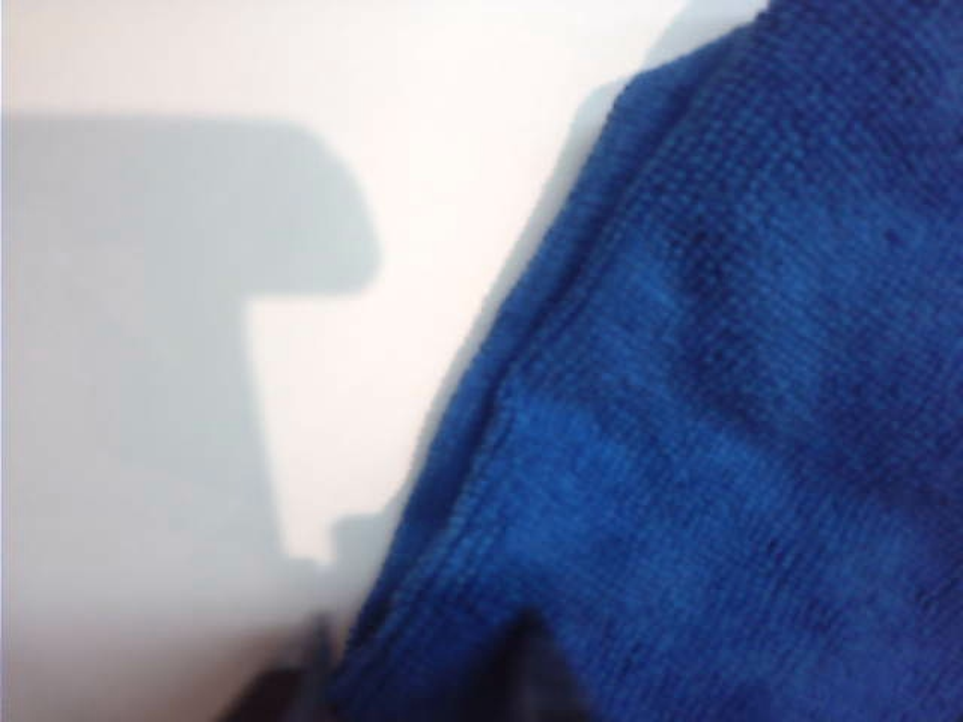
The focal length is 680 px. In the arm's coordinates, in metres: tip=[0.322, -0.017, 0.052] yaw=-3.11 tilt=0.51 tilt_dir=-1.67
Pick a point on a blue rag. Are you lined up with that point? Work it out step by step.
Blue rag: pixel (694, 467)
Going straight down, the gripper lands at: (428, 625)
Offset right in the picture ≈ 0.042 m
Offset up in the picture ≈ 0.023 m
Picture right, in the arm's axes = (cos(yaw), sin(yaw)) = (cos(-3.11), sin(-3.11)) = (-1.000, -0.032)
Picture up, in the arm's axes = (-sin(yaw), cos(yaw)) = (0.032, -1.000)
Move = offset right × picture right + offset up × picture up = 0.042 × (-1.000, -0.032) + 0.023 × (0.032, -1.000) = (-0.041, -0.024) m
New position = tip + move = (0.322, -0.017) + (-0.041, -0.024) = (0.281, -0.041) m
Distance to move = √((-0.041)² + (-0.024)²) = 0.048 m
Lined up (within 0.02 m)? 0.048 ≥ 0.02, so no
